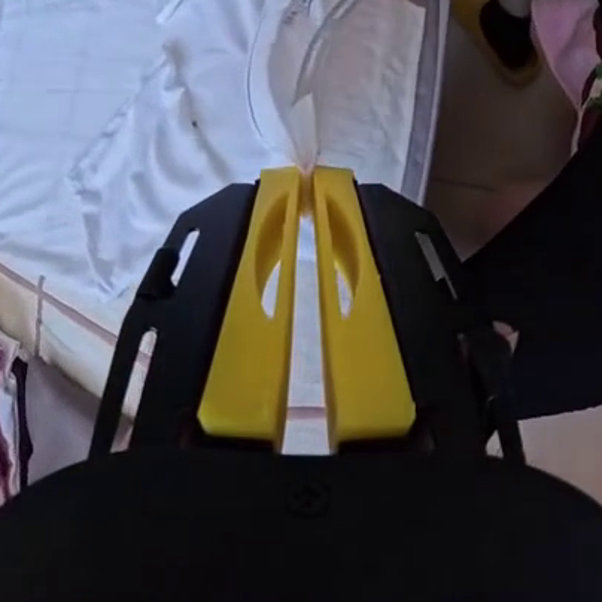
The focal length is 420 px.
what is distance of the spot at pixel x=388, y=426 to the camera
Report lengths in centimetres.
7.0
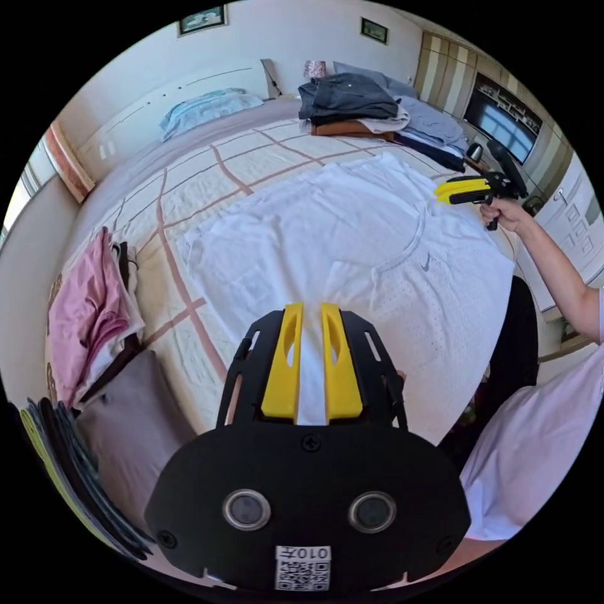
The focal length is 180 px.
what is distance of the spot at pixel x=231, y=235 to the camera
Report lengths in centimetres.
27.4
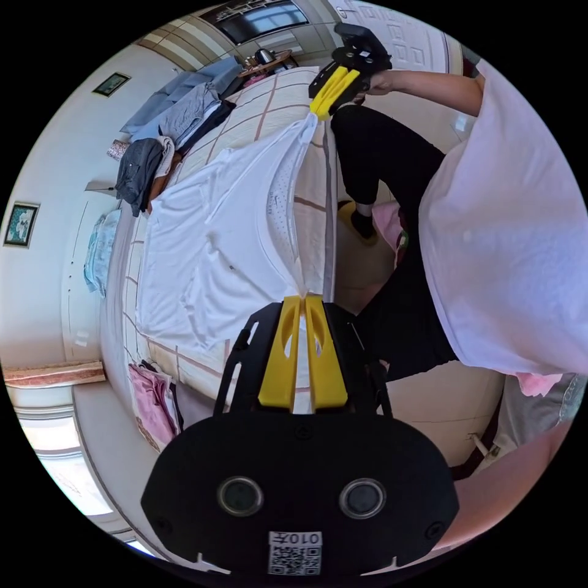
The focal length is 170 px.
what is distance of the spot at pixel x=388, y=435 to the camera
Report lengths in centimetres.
4.2
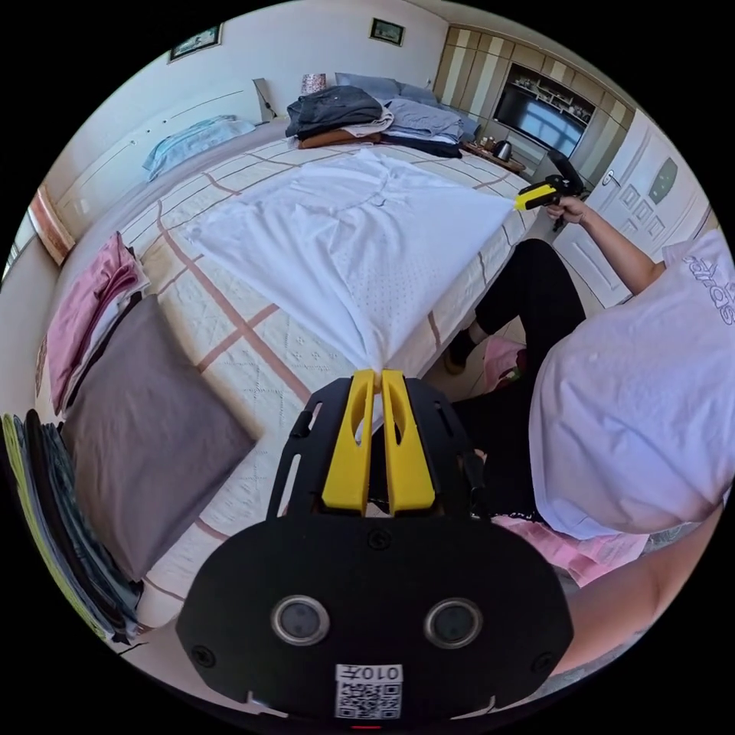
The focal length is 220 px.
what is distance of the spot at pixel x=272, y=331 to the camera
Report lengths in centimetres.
24.5
